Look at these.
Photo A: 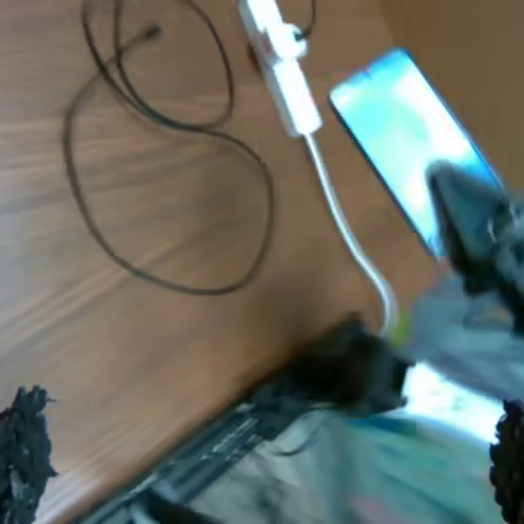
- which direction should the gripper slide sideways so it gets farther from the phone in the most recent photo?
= left
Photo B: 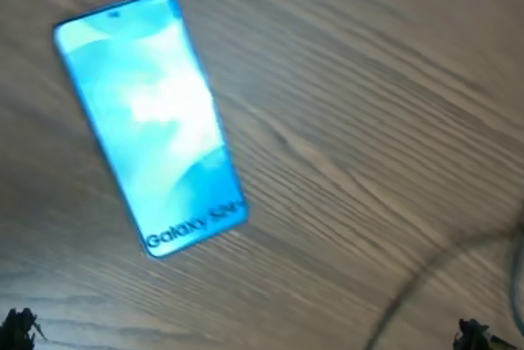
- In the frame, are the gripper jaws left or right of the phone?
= right
